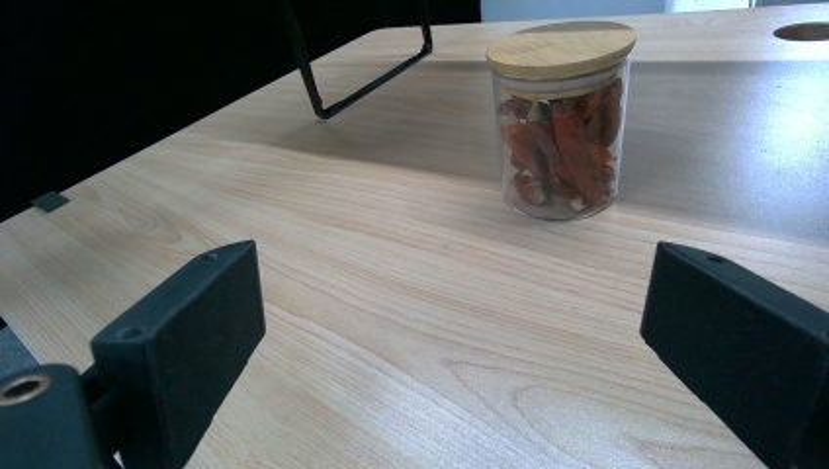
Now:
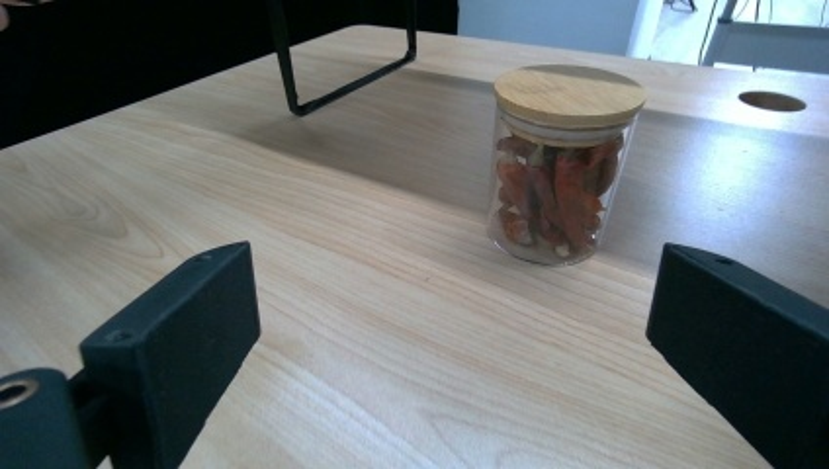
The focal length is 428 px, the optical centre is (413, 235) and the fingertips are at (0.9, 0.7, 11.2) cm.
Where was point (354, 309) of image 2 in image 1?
[379, 279]
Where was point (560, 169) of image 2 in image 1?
[557, 120]
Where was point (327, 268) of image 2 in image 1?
[353, 247]
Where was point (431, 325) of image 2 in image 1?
[450, 285]
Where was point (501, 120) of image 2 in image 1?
[498, 84]
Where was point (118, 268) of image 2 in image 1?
[174, 267]
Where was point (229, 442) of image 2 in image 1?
[272, 398]
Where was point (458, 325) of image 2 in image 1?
[475, 282]
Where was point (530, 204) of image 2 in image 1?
[539, 163]
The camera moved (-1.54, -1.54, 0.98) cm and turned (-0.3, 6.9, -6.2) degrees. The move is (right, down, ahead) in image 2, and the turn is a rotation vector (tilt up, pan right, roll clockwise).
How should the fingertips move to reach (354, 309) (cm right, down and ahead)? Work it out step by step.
In image 1: (379, 279)
Lens distortion: small
Without the rotation = (379, 279) rotated by (0.3, -6.9, 6.2) degrees = (322, 271)
Disparity in y = 271 - 309 = -38 px
Pixels from centre = 271 - 235 = 36 px
Depth = (focal length * move down - pixels from centre * move ahead) / disparity = (428 * (-1.54) - 36 * 0.98) / (-38) = (-659.12 - 35.28) / (-38) = -694.4 / (-38) = 18.3 cm
Right of the camera = (x - centre x) * depth / focal length = (354 - 413) * 18.3 / 428 = -2.5 cm
Down from the camera = (y - centre y) * depth / focal length = (309 - 235) * 18.3 / 428 = 3.2 cm
From the fingertips = (right, down, depth) - fingertips = (-2.5, 3.2, 18.3) - (0.9, 0.7, 11.2) = (-3.4, 2.5, 7.1) cm
If I closed now, would that point be between the fingertips? no
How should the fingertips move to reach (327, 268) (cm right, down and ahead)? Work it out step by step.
In image 1: (353, 247)
Lens distortion: small
Without the rotation = (353, 247) rotated by (0.3, -6.9, 6.2) degrees = (299, 235)
Disparity in y = 235 - 268 = -33 px
Pixels from centre = 235 - 235 = 0 px
Depth = (focal length * move down - pixels from centre * move ahead) / disparity = (428 * (-1.54) - 0 * 0.98) / (-33) = (-659.12 - 0) / (-33) = -659.12 / (-33) = 20.0 cm
Right of the camera = (x - centre x) * depth / focal length = (327 - 413) * 20.0 / 428 = -4.0 cm
Down from the camera = (y - centre y) * depth / focal length = (268 - 235) * 20.0 / 428 = 1.5 cm
From the fingertips = (right, down, depth) - fingertips = (-4.0, 1.5, 20.0) - (0.9, 0.7, 11.2) = (-4.9, 0.8, 8.8) cm
If I closed now, would that point be between the fingertips? no
